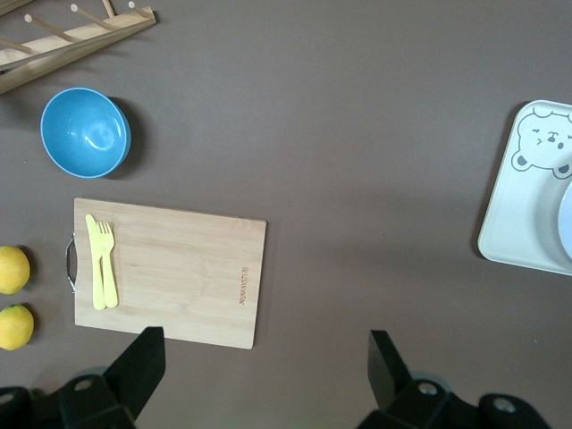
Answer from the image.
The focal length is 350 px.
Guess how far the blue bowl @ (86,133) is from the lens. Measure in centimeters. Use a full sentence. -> From where the picture was taken, the blue bowl @ (86,133) is about 56.1 cm away.
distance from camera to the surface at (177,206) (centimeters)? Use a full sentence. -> Relative to the camera, the surface at (177,206) sits at a depth of 59.5 cm.
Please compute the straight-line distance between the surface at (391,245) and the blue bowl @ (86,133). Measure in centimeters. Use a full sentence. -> The vector from the surface at (391,245) to the blue bowl @ (86,133) has a length of 54.1 cm.
